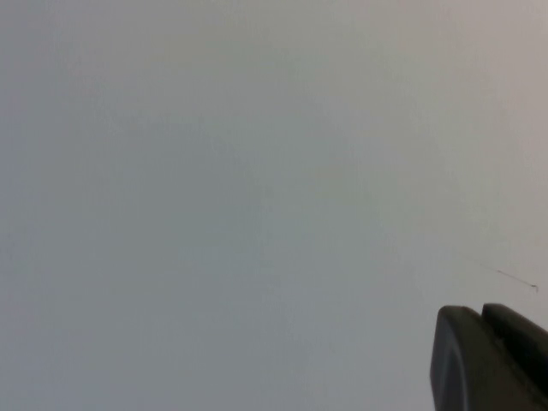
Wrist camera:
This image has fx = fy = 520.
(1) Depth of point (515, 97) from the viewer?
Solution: Maybe 10.8 inches.
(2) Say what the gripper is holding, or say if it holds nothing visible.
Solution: nothing visible
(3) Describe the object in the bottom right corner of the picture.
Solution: dark, rounded gripper fingertip
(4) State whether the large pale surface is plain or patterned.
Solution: plain, with a faint thin mark
